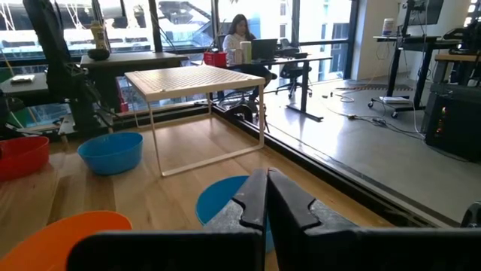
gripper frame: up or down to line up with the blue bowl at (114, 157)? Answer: down
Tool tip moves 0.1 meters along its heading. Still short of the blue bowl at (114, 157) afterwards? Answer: yes
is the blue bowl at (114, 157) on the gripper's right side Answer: no
